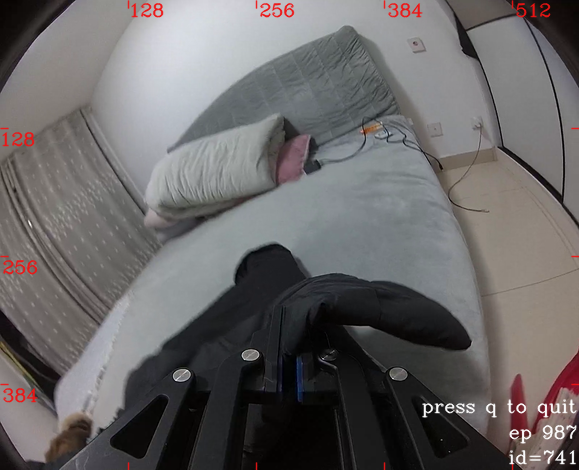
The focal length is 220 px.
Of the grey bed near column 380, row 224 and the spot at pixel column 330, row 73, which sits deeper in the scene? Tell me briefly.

the spot at pixel column 330, row 73

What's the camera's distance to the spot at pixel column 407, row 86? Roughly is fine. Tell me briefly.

Roughly 88 centimetres.

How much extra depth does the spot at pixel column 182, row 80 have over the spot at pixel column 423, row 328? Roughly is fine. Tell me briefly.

I'd say 119 centimetres.

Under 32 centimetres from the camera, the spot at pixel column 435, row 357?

yes

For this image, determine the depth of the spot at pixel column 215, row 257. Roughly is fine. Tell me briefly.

71 centimetres or so.

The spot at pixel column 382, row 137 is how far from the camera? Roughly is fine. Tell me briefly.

Around 82 centimetres.

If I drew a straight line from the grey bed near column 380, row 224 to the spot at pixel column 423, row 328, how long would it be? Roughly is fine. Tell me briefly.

Straight line: 34 centimetres.

